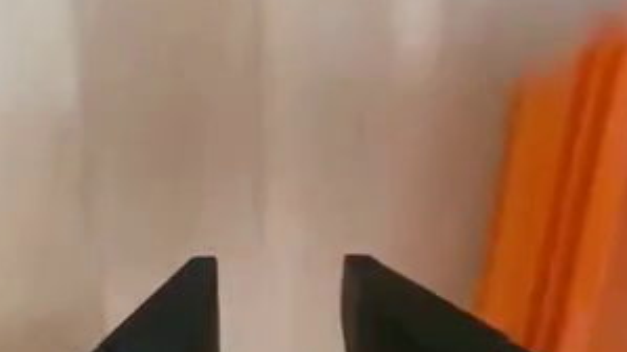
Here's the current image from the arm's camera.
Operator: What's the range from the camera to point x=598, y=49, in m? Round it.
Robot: 0.18 m.
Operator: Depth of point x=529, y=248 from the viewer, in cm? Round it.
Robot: 19 cm.
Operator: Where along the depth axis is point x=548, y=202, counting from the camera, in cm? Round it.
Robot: 18 cm.
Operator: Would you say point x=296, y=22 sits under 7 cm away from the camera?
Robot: No.
